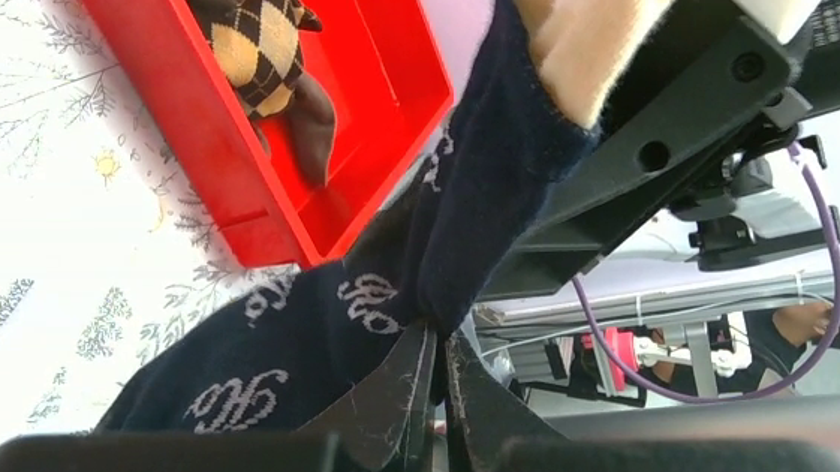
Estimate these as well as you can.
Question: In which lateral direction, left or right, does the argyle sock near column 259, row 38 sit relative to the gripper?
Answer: left

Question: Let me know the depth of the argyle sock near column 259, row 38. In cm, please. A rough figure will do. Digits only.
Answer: 41

